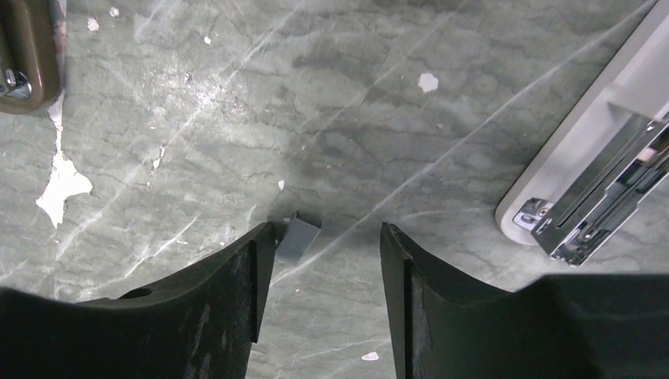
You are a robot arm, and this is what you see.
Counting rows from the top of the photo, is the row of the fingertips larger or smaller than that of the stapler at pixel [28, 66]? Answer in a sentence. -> The row number is larger for the fingertips.
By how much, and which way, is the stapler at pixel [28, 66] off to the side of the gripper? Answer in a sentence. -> Seen from the wrist camera, the stapler at pixel [28, 66] is offset from the fingertips by 9.3cm to the left.
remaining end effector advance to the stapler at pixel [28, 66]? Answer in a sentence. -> The forward offset of the stapler at pixel [28, 66] from the gripper's fingertips along the gripper's pointing direction is 1.6cm.
